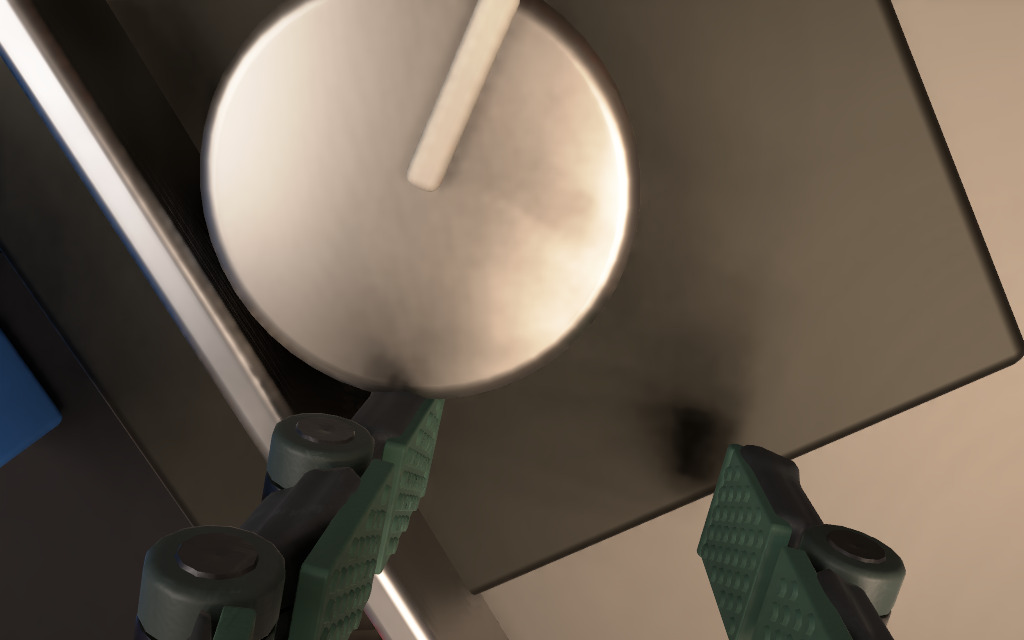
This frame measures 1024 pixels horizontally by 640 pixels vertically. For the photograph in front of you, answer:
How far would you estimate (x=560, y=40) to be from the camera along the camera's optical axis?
15.1cm

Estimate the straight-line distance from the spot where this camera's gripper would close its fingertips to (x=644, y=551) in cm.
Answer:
5.6

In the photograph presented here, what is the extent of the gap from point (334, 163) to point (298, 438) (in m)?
0.05

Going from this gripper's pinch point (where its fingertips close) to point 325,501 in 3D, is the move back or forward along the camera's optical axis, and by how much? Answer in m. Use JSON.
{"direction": "back", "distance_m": 0.040}

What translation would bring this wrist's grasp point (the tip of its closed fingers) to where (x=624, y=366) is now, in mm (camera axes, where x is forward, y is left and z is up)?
(29, -14, 24)

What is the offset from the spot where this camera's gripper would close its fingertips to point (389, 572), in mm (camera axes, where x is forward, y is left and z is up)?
(15, 33, -15)

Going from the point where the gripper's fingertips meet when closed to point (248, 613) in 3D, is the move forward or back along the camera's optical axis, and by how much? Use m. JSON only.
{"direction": "back", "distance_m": 0.066}

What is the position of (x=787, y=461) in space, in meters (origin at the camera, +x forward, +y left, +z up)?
(0.180, -0.052, -0.027)

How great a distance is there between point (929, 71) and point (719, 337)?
0.212 ft

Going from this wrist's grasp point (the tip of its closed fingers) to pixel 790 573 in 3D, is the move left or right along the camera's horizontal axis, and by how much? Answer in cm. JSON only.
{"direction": "right", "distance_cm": 3.2}

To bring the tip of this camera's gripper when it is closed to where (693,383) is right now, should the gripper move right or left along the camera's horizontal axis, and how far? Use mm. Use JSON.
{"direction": "right", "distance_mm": 28}

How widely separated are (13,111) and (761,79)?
14.5cm

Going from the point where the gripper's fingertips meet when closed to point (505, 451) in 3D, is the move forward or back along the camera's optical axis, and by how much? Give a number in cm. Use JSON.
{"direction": "forward", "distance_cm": 3.6}

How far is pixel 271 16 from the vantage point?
15.4cm

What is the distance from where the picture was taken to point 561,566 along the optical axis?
0.22 metres

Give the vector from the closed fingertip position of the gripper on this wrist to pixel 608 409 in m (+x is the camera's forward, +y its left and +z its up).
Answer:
(0.032, -0.011, 0.015)

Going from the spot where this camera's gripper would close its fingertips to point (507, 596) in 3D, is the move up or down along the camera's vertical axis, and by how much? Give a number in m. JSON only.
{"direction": "down", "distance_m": 0.031}

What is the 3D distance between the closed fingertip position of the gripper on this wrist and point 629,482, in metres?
0.04

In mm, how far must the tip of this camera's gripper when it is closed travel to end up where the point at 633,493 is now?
42

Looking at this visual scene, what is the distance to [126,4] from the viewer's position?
18.0cm
